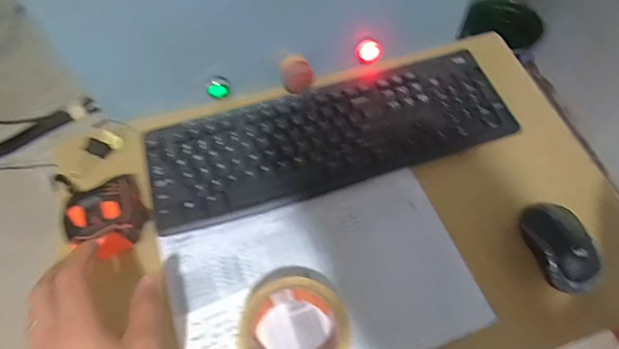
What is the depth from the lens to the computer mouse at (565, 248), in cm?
42.5
